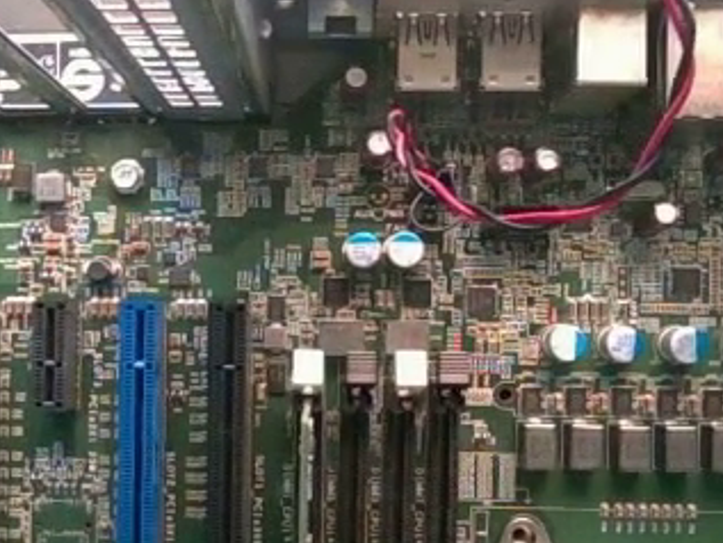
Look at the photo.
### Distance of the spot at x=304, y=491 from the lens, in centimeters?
17.5 centimeters

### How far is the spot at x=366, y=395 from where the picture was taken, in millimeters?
202 millimeters

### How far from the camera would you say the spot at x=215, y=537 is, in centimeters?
20.3 centimeters

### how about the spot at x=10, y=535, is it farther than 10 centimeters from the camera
yep

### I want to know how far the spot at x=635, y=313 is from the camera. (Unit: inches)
8.4 inches

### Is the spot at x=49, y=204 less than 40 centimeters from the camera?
yep

